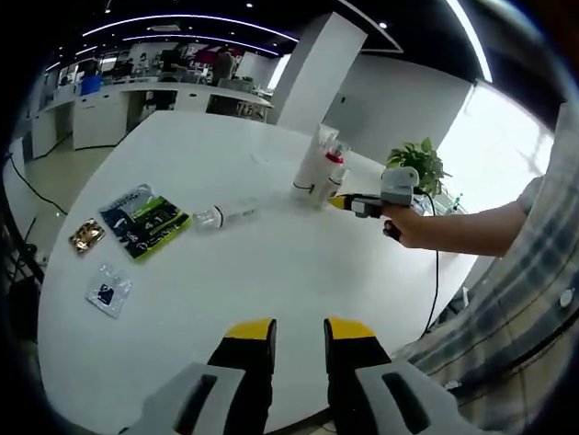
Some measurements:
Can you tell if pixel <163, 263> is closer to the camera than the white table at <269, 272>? yes
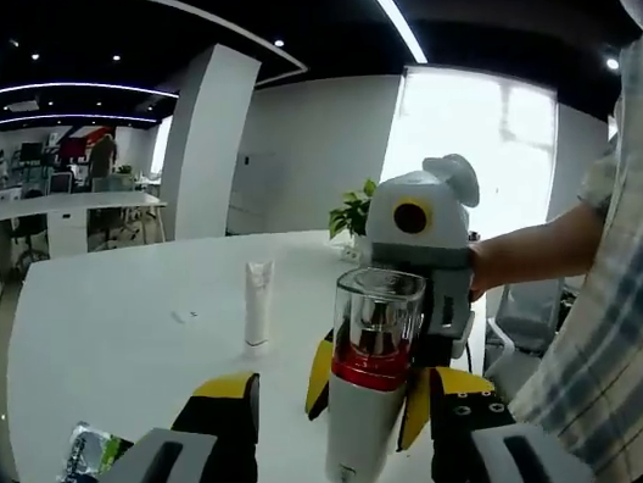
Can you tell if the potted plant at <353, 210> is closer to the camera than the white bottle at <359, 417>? no
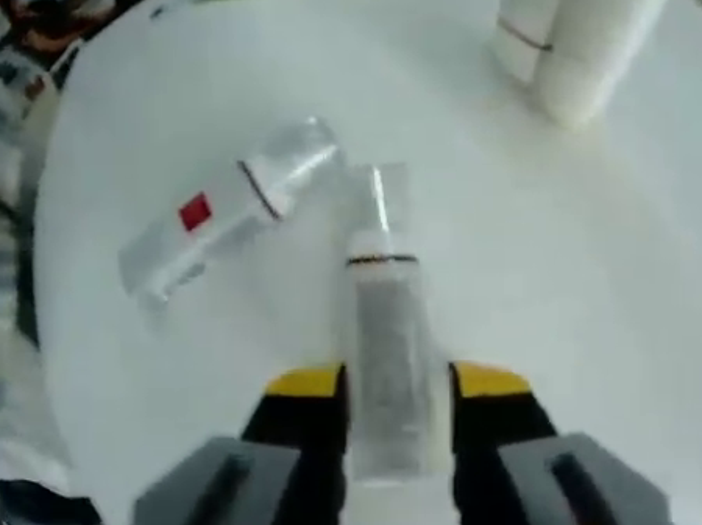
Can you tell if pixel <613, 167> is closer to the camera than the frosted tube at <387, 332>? no
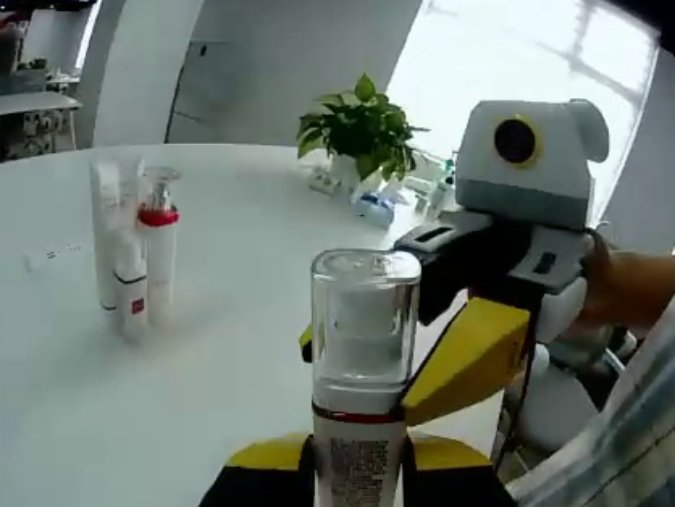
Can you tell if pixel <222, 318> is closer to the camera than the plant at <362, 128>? yes
